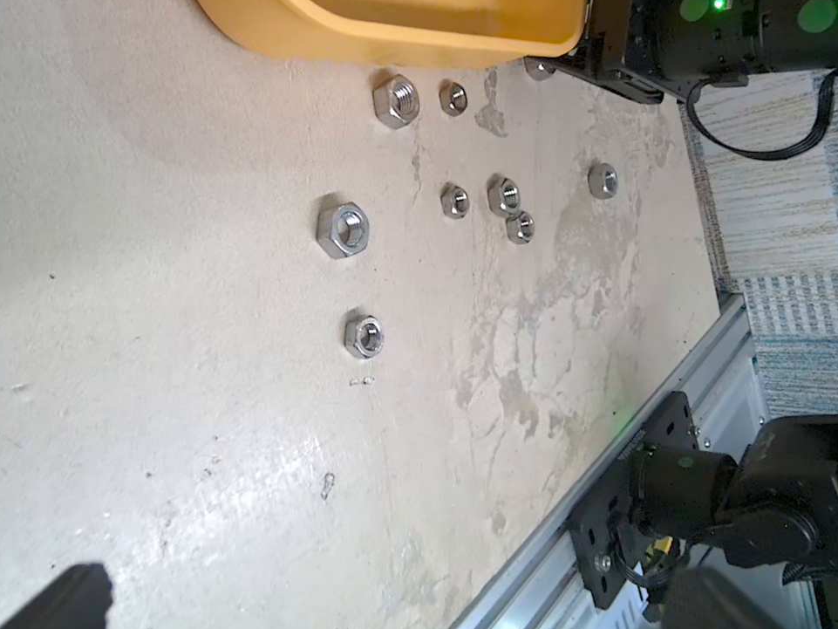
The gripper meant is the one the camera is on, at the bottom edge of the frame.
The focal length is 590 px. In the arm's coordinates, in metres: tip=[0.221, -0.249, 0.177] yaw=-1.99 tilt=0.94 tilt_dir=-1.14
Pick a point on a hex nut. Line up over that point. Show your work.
Hex nut: at (391, 97)
Where the gripper would land: (97, 475)
Offset right in the image ≈ 0.124 m
Offset up in the image ≈ 0.170 m
Image right, in the arm's axes = (cos(yaw), sin(yaw)) = (cos(-1.99), sin(-1.99)) = (-0.407, -0.913)
Image up, in the arm's axes = (-sin(yaw), cos(yaw)) = (0.913, -0.407)
Move = offset right × image right + offset up × image up = 0.124 × (-0.407, -0.913) + 0.170 × (0.913, -0.407) = (0.105, -0.182) m
New position = tip + move = (0.221, -0.249) + (0.105, -0.182) = (0.326, -0.431) m
Distance to move = √(0.105² + (-0.182)²) = 0.210 m
Lined up already (within 0.02 m)? 0.210 ≥ 0.02, so no
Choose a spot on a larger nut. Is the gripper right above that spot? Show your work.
Larger nut: at (502, 192)
Where the gripper would land: (97, 475)
Offset right in the image ≈ 0.222 m
Offset up in the image ≈ 0.143 m
Image right, in the arm's axes = (cos(yaw), sin(yaw)) = (cos(-1.99), sin(-1.99)) = (-0.407, -0.913)
Image up, in the arm's axes = (-sin(yaw), cos(yaw)) = (0.913, -0.407)
Move = offset right × image right + offset up × image up = 0.222 × (-0.407, -0.913) + 0.143 × (0.913, -0.407) = (0.040, -0.261) m
New position = tip + move = (0.221, -0.249) + (0.040, -0.261) = (0.261, -0.510) m
Distance to move = √(0.040² + (-0.261)²) = 0.264 m
Lined up (within 0.02 m)? 0.264 ≥ 0.02, so no
